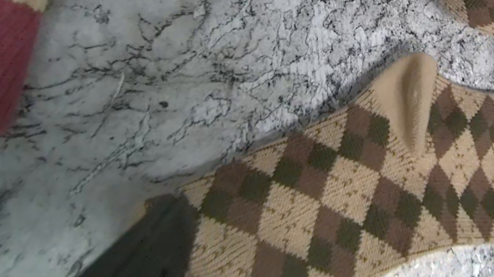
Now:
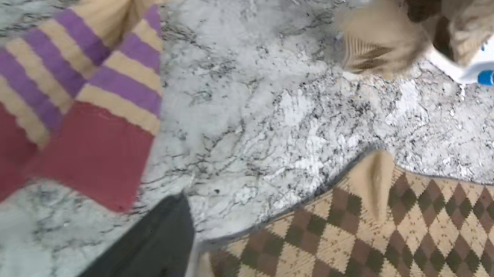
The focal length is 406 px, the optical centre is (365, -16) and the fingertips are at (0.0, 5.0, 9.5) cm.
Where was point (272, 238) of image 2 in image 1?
[253, 176]
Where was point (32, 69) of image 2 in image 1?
out of view
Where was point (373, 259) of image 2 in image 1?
[406, 207]
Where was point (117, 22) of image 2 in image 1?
out of view
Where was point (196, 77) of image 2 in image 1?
out of view
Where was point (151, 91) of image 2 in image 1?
out of view
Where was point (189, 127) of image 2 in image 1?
[114, 2]
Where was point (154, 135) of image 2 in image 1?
[38, 10]
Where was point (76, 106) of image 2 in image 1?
out of view
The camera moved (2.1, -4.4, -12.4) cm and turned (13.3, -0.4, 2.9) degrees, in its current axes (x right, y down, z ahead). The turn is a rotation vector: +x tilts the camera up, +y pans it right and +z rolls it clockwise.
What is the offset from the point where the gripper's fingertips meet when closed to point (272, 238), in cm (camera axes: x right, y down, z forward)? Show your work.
In image 1: (253, 176)
Lens distortion: small, but non-square pixels can throw off triangulation
Depth ≈ 28.2 cm
Right of the camera ≈ -6.6 cm
Down from the camera ≈ 16.6 cm
From the fingertips = (right, down, depth) - fingertips = (-6.6, 16.6, 28.2) - (0.0, 5.0, 9.5) = (-6.6, 11.6, 18.7) cm
Would the fingertips close on that exact spot? no
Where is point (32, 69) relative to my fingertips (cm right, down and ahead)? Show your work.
In image 1: out of view, so can't triangulate
Depth ≈ 25.1 cm
Right of the camera ≈ -20.8 cm
Down from the camera ≈ 4.9 cm
From the fingertips = (right, down, depth) - fingertips = (-20.8, 4.9, 25.1) - (0.0, 5.0, 9.5) = (-20.8, -0.1, 15.6) cm
Would the fingertips close on that exact spot? no
